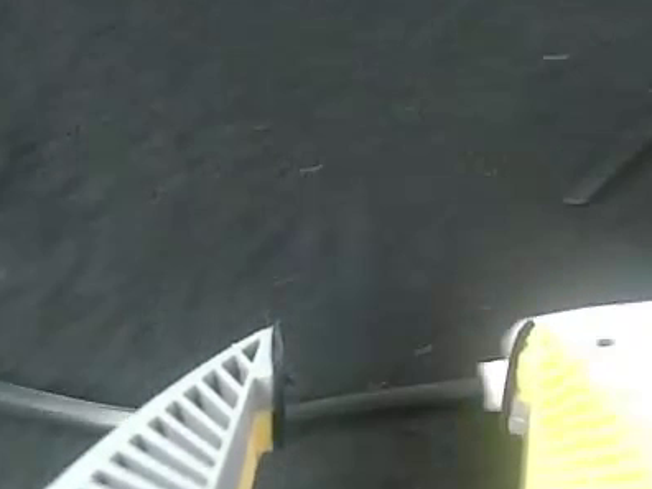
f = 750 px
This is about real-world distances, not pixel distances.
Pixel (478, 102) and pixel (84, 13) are 13 cm apart.
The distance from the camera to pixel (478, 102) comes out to 23 cm.
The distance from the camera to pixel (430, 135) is 22 cm.
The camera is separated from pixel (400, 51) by 23 cm.
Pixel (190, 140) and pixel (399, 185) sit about 6 cm from each other.
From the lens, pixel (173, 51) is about 23 cm away.
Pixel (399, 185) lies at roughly 21 cm from the camera.
